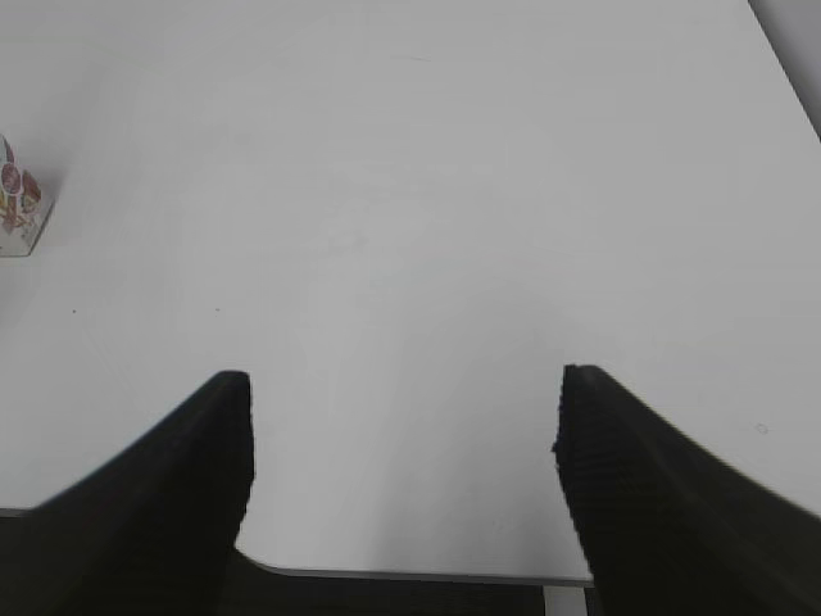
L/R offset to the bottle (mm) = left by 241
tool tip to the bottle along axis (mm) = 293
